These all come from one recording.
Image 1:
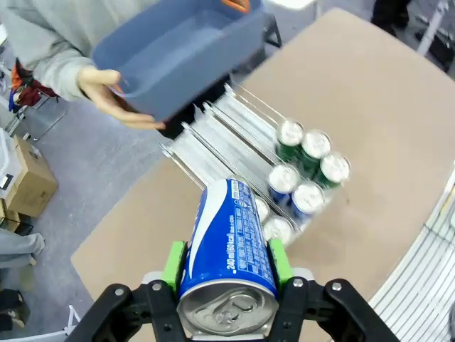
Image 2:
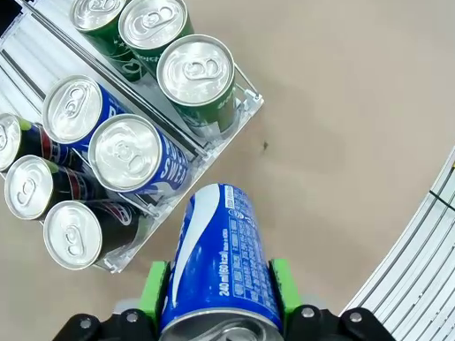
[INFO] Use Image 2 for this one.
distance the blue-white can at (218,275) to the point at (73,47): 36.9 cm
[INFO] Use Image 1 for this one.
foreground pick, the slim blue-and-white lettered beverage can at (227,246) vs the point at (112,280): The slim blue-and-white lettered beverage can at (227,246)
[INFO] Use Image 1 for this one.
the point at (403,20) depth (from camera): 165.7 cm
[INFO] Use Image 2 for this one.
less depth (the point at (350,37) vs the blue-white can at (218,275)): The blue-white can at (218,275)
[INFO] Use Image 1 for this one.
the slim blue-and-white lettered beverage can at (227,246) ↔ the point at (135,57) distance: 49.7 cm
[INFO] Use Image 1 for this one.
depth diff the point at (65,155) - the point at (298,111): 127.5 cm
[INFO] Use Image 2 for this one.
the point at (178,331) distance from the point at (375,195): 29.6 cm
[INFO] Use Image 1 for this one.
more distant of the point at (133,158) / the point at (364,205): The point at (133,158)
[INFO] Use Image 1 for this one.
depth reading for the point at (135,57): 48.0 cm
